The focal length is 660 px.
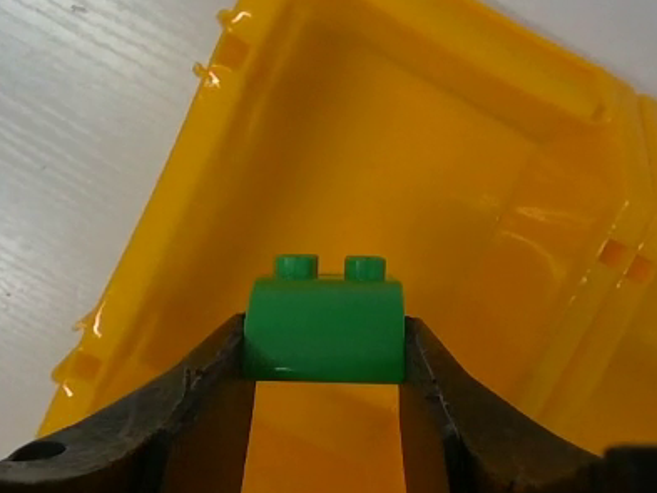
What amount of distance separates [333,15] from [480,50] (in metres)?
0.05

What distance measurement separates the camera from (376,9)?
0.19 m

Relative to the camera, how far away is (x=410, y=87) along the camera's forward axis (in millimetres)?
235

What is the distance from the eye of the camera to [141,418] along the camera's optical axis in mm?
88

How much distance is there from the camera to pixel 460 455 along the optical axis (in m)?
0.07

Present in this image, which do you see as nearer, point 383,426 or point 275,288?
point 275,288

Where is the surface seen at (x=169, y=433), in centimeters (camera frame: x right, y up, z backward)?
(-2.0, -2.3, -8.2)

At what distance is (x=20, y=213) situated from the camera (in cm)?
23.6

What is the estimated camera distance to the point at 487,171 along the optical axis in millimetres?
242

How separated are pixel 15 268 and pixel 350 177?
125 millimetres

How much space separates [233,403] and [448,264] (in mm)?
146

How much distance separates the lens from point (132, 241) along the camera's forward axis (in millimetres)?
166

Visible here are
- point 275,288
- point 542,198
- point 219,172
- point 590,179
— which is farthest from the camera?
point 542,198

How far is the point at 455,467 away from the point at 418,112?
0.18 m

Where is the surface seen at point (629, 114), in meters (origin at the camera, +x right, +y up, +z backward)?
(0.092, 0.041, -0.198)

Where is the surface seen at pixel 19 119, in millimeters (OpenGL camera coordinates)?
(-108, 44, -231)

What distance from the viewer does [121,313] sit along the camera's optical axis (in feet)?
0.55

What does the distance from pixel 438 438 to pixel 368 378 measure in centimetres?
4.8

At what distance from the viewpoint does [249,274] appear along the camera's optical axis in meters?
0.24

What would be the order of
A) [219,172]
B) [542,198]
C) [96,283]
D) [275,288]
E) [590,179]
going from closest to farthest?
[275,288] < [219,172] < [590,179] < [542,198] < [96,283]

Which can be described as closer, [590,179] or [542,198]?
[590,179]

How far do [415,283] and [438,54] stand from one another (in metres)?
0.09

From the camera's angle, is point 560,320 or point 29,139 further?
point 29,139
